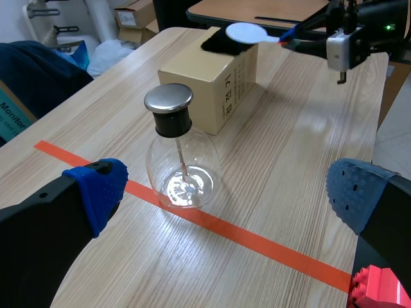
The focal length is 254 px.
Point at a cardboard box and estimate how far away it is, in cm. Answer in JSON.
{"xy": [211, 64], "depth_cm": 38.0}
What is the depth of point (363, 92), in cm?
46.4
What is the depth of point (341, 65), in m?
0.322
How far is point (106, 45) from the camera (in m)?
2.111
